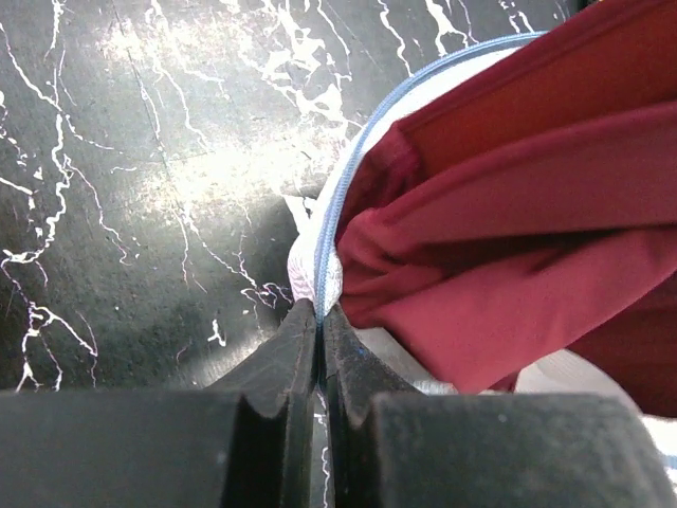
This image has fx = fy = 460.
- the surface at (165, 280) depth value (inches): 10
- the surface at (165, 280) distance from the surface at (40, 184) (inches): 3
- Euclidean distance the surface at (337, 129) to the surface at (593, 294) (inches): 8
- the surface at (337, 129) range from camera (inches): 11
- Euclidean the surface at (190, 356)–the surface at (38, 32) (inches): 7
